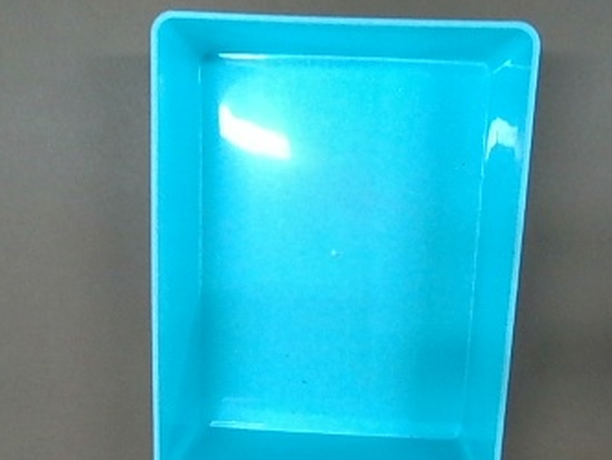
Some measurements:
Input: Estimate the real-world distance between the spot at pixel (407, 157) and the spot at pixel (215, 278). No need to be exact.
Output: 0.18 meters
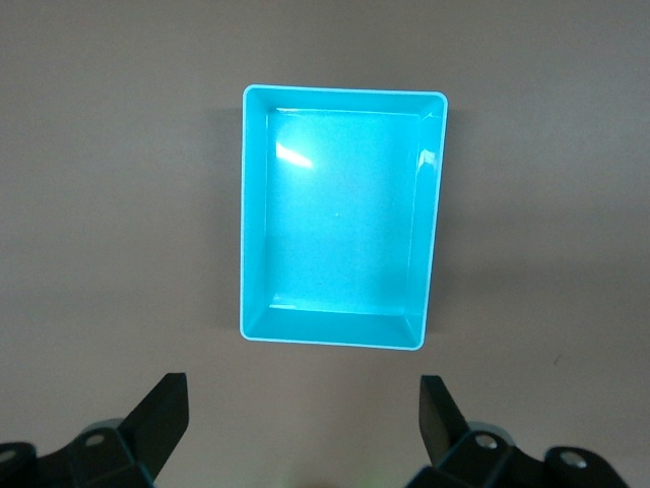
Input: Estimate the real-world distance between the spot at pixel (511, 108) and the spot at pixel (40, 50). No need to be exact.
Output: 0.68 meters
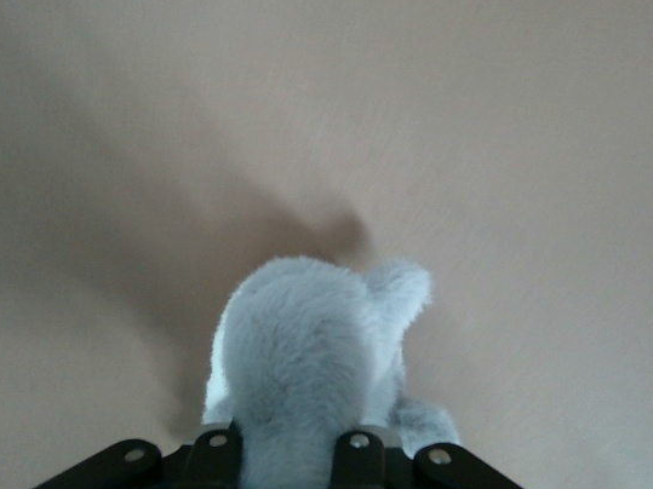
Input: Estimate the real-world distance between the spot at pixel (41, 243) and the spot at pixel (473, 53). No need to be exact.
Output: 0.17 meters
